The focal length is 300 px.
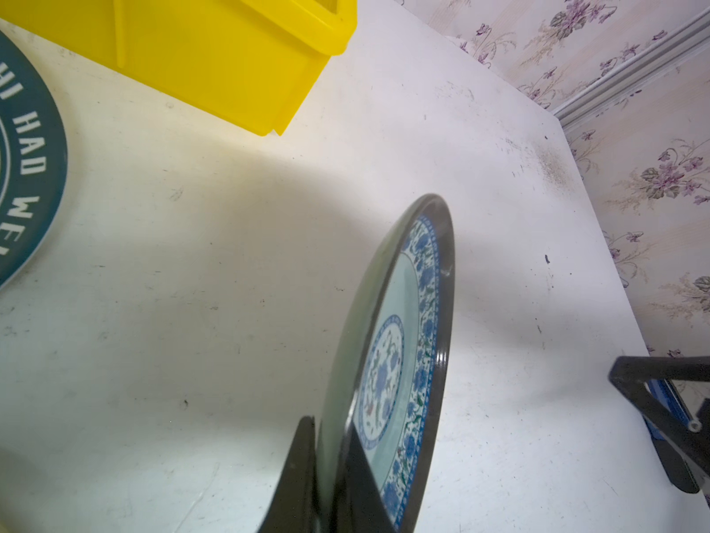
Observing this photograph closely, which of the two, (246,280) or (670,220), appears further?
(670,220)

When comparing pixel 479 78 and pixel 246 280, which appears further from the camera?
pixel 479 78

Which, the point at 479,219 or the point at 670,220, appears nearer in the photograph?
the point at 479,219

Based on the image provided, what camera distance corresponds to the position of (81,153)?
0.146 metres

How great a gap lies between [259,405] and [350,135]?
0.741 feet

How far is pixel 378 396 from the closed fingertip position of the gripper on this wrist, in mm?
47

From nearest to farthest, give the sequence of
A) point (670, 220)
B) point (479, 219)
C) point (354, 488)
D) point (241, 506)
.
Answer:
point (354, 488) → point (241, 506) → point (479, 219) → point (670, 220)

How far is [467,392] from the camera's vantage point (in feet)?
0.884

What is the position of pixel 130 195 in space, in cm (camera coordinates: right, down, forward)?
(-12.5, -3.7, 15.4)

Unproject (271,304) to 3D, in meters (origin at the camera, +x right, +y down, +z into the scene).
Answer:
(-0.053, 0.023, 0.184)

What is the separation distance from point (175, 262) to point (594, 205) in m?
0.849

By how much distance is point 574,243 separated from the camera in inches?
20.83

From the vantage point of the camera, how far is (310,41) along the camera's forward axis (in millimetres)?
146

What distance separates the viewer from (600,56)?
635 mm

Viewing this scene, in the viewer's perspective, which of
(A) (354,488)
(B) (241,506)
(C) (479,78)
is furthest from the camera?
(C) (479,78)

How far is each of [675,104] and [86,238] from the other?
0.931 m

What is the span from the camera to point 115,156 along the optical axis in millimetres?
156

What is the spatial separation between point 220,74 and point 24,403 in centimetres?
17.9

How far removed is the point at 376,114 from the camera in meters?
0.314

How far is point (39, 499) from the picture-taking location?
10.7cm

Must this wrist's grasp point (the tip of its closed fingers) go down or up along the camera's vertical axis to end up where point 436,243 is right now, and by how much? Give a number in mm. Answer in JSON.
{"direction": "up", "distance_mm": 60}

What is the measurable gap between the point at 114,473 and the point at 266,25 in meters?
0.209

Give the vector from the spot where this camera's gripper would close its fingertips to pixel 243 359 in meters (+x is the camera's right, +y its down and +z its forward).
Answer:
(-0.054, 0.000, 0.071)

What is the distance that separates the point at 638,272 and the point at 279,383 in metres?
0.778

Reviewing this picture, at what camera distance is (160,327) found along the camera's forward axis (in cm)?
14.6

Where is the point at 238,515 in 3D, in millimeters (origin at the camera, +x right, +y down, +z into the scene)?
(-58, 115, 144)

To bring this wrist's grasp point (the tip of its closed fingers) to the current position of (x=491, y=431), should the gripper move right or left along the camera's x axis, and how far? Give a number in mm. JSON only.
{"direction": "right", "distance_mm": 126}
